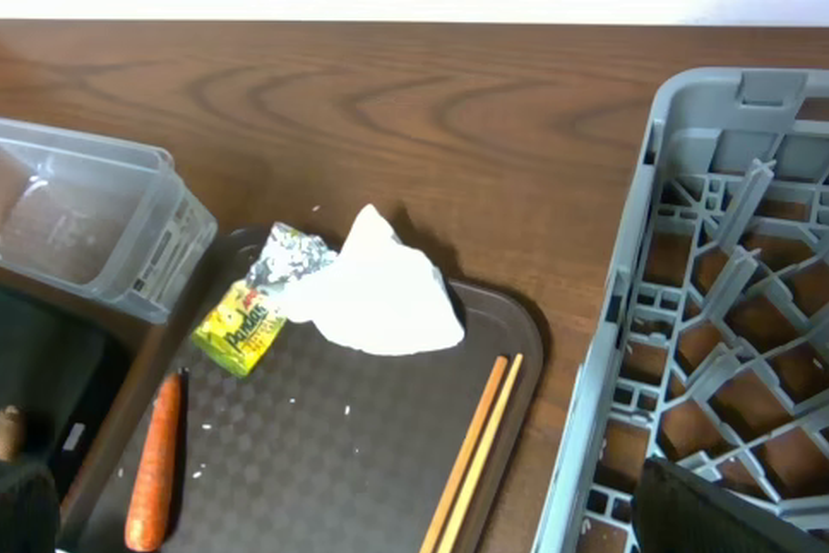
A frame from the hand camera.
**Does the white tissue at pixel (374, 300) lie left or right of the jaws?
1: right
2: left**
1: right

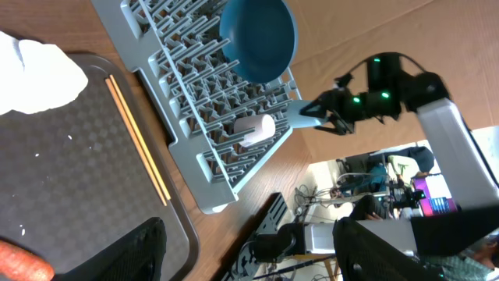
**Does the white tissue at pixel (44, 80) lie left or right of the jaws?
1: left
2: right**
1: left

